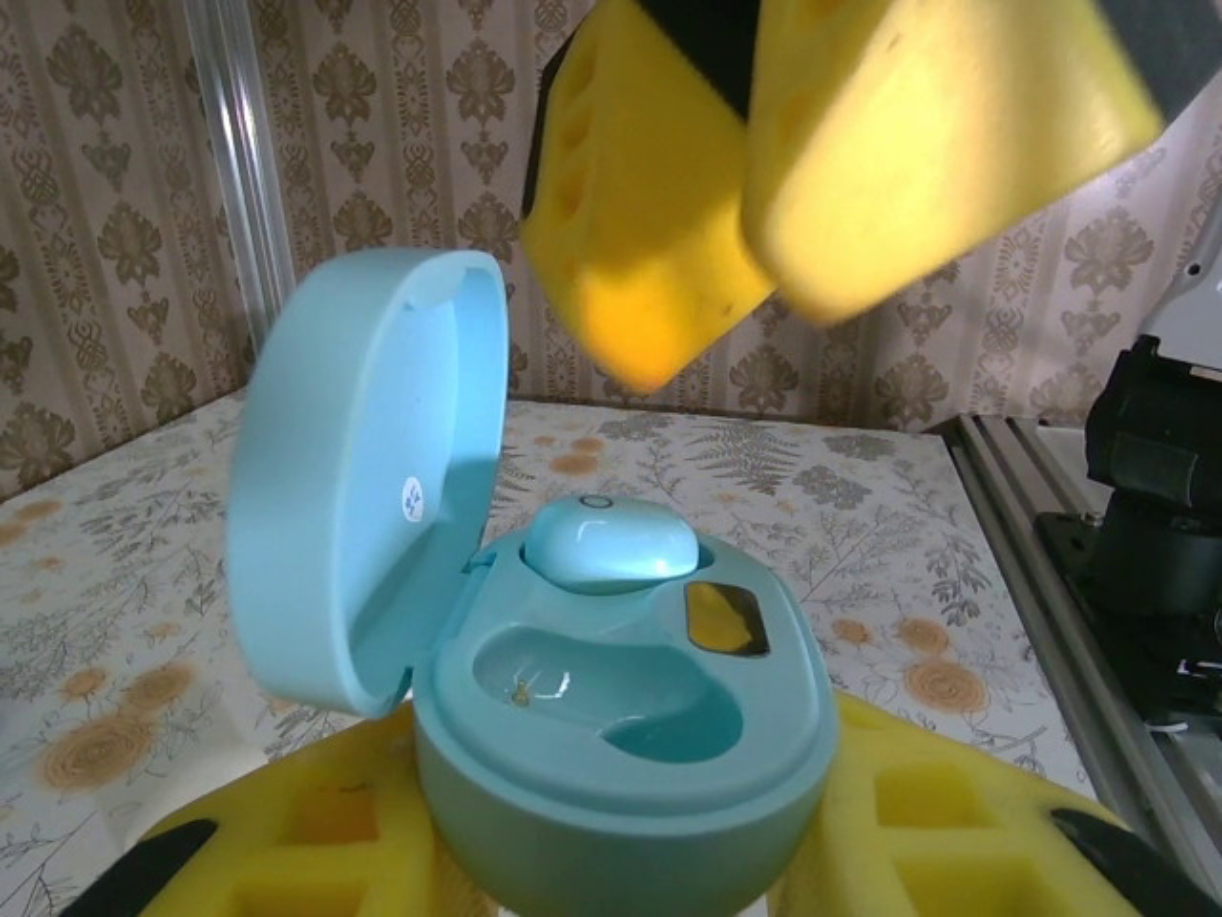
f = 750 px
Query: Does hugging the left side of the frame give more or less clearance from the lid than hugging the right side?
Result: Less
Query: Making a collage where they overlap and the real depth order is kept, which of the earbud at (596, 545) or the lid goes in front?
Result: The lid
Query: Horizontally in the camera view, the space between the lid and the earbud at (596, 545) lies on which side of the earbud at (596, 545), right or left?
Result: Left
